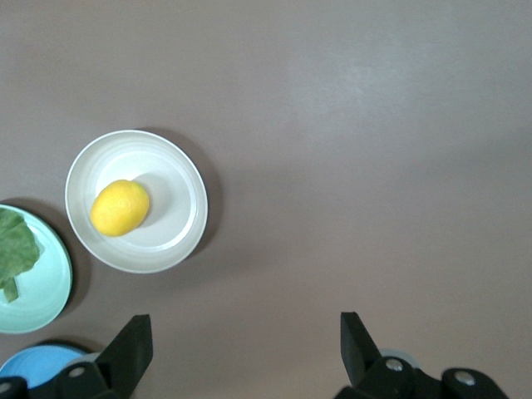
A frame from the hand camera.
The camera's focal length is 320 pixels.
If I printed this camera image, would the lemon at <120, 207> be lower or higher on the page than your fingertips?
higher
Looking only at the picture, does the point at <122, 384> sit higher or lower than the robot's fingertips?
lower
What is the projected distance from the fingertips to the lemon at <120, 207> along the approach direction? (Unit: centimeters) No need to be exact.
24 centimeters
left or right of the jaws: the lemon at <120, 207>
left
